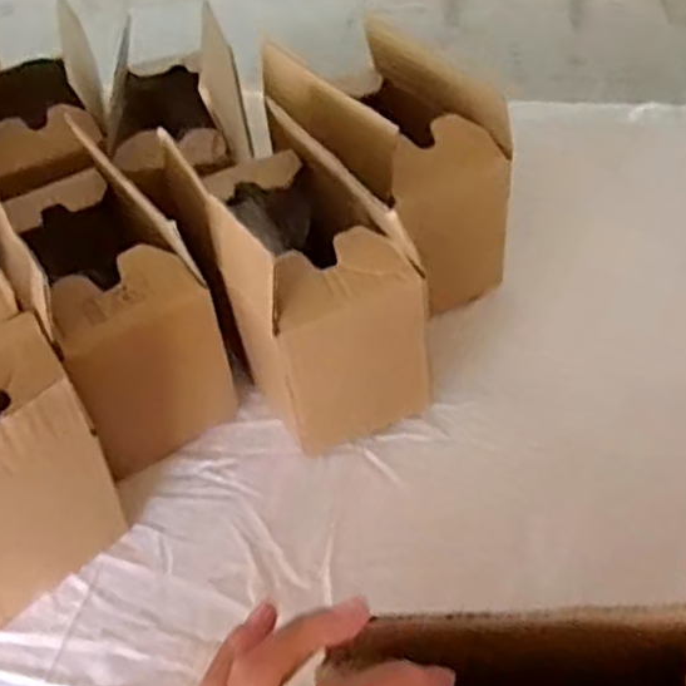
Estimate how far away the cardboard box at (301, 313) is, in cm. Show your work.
Endpoints: (274, 155), (375, 433)
Real span ≈ 20.4 cm
Span in the image = √((375 − 274)² + (433 − 155)²) = 296 px
Focal length ≈ 830 px
Depth = focal length × real span ÷ span in the image = 830 × 20.4 ÷ 296 = 57.2 cm
